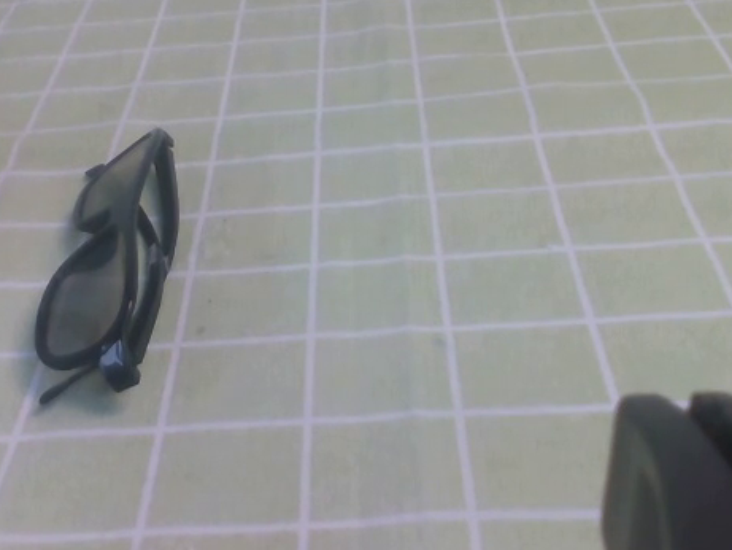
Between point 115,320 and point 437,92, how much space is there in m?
0.21

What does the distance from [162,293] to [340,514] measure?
12.8 cm

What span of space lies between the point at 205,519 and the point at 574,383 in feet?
0.42

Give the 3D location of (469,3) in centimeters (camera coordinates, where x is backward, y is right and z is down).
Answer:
(-54.2, 5.7, -15.0)

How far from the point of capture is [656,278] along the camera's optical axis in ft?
1.19

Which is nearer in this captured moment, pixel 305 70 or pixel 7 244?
pixel 7 244

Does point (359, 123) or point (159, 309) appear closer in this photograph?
point (159, 309)

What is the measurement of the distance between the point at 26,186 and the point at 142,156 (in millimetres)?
75

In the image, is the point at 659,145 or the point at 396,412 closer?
the point at 396,412

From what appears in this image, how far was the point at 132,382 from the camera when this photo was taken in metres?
0.33

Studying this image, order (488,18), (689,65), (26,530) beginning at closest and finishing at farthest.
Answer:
(26,530), (689,65), (488,18)

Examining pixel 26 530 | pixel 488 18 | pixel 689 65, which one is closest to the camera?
pixel 26 530

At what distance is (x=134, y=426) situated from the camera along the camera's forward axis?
0.32m

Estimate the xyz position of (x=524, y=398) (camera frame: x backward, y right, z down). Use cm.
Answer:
(-32.1, 5.2, 4.1)

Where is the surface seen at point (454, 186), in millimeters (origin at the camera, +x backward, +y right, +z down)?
(-414, 38, -38)

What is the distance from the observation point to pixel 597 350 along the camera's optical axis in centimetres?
33.6

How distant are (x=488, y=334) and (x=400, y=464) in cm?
6.6

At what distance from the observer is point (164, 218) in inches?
15.65

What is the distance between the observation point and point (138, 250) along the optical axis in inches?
14.32

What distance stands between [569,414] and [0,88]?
1.164 feet

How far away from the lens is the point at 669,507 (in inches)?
3.57

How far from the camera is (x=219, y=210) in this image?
0.41m

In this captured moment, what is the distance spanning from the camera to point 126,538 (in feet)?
0.94
